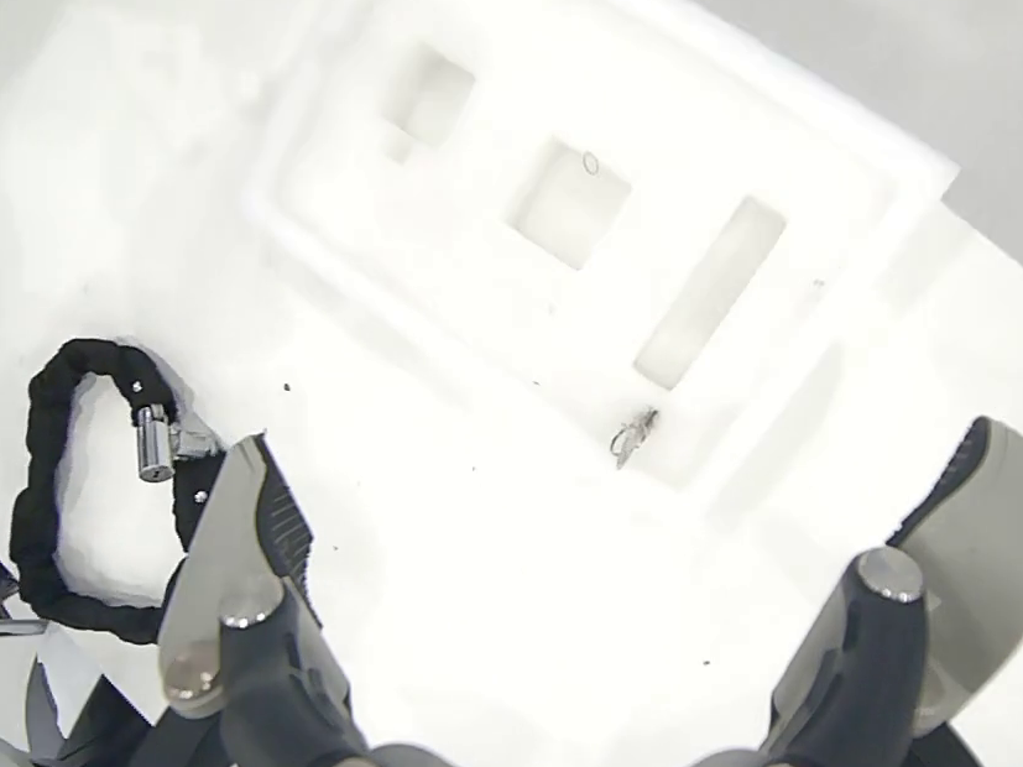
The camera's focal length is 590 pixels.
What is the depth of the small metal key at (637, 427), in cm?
29.5
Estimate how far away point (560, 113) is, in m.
0.28
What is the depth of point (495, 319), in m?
0.30
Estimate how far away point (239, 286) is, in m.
0.37
